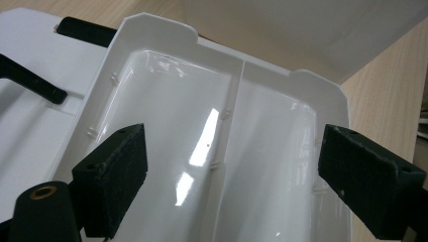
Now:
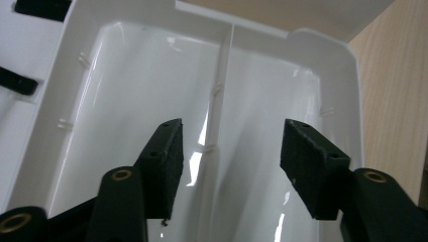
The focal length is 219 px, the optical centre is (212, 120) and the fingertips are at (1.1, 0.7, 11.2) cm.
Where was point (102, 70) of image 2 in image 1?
[128, 88]
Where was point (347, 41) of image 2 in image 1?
[340, 83]
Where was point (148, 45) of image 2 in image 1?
[169, 71]
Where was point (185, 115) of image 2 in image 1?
[195, 134]
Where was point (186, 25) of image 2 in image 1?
[204, 57]
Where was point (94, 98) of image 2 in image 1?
[118, 112]
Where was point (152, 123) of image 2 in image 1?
[167, 139]
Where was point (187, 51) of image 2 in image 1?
[202, 79]
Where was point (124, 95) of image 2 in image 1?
[145, 112]
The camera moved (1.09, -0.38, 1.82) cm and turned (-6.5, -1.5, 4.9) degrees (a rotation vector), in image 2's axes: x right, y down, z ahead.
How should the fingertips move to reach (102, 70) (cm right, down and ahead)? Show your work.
Same point in image 1: (128, 88)
Lens distortion: small
Corrected for the turn = (128, 88) rotated by (6.5, 1.5, -4.9) degrees = (129, 70)
Disparity in x = 129 - 102 = 27 px
Pixels from centre = 129 - 212 = -83 px
Depth = (focal length · move right - pixels from centre · move ahead) / disparity = (219 · 1.09 - (-83) · 1.82) / 27 = (238.71 - (-151.06)) / 27 = 389.77 / 27 = 14.4 cm
Right of the camera = (x - centre x) · depth / focal length = (102 - 212) · 14.4 / 219 = -7.2 cm
Down from the camera = (y - centre y) · depth / focal length = (70 - 120) · 14.4 / 219 = -3.3 cm
From the fingertips = (right, down, depth) - fingertips = (-7.2, -3.3, 14.4) - (1.1, 0.7, 11.2) = (-8.3, -4.0, 3.2) cm
Is that point where the fingertips would close? no
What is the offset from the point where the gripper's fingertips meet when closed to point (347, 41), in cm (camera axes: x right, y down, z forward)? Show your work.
Same point in image 1: (340, 83)
Lens distortion: small
Corrected for the turn = (340, 83) rotated by (6.5, 1.5, -4.9) degrees = (347, 44)
Disparity in y = 44 - 41 = 3 px, too small to triangulate
Estimated depth ≈ 15.3 cm
Right of the camera = (x - centre x) · depth / focal length = (347 - 212) · 15.3 / 219 = 9.4 cm
Down from the camera = (y - centre y) · depth / focal length = (41 - 120) · 15.3 / 219 = -5.5 cm
From the fingertips = (right, down, depth) - fingertips = (9.4, -5.5, 15.3) - (1.1, 0.7, 11.2) = (8.3, -6.2, 4.1) cm
Is that point where the fingertips would close? no
